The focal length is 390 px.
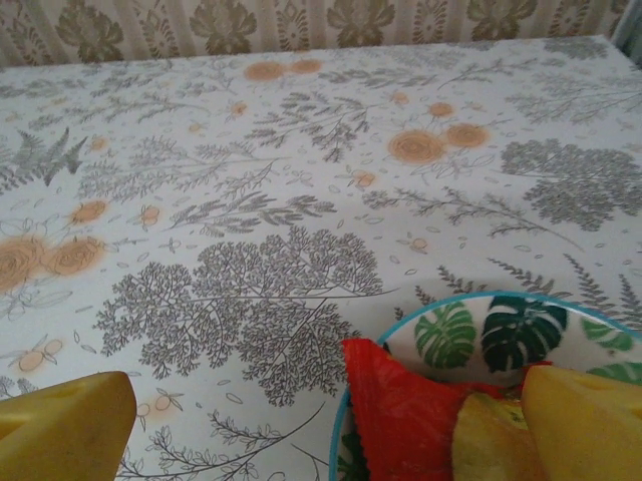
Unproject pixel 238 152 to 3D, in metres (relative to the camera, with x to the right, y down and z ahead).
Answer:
(-0.066, -0.067, 0.300)

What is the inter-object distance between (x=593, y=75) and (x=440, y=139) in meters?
0.175

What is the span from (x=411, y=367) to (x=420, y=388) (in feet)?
0.107

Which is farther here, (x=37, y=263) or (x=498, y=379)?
(x=37, y=263)

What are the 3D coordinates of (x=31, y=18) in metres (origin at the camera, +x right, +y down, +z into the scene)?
(-0.300, -0.228, 0.398)

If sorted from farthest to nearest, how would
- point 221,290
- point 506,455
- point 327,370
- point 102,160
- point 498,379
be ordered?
point 102,160, point 221,290, point 327,370, point 498,379, point 506,455

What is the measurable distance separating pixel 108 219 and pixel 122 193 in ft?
0.082

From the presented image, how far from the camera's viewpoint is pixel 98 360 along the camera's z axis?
0.643 feet

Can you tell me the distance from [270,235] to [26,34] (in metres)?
0.391

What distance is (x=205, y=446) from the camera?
16.8 centimetres

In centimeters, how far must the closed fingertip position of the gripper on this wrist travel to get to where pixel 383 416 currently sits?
3.0

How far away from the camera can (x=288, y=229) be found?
0.808ft

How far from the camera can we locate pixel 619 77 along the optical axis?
0.342 metres

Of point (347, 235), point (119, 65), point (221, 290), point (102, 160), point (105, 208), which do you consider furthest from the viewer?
point (119, 65)

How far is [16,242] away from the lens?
252 mm

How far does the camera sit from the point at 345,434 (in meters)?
0.117

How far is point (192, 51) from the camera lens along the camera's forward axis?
42.4cm

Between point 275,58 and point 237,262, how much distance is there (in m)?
0.260

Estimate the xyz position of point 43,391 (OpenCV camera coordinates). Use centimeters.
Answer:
(-5.9, 3.2, 8.1)

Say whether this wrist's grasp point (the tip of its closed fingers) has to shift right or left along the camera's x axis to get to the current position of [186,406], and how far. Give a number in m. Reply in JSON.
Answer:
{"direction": "left", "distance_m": 0.065}

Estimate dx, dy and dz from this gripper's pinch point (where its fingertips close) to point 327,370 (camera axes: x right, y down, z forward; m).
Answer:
(0.001, 0.027, 0.094)

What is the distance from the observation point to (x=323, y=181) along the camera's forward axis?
27.4cm

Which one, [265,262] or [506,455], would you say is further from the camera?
[265,262]

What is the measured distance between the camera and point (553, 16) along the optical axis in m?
0.399

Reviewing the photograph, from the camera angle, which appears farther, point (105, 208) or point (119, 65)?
point (119, 65)

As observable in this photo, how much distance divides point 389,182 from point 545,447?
20.2 centimetres

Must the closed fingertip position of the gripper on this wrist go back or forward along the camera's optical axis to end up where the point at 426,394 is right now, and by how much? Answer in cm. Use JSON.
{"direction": "forward", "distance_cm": 2.0}
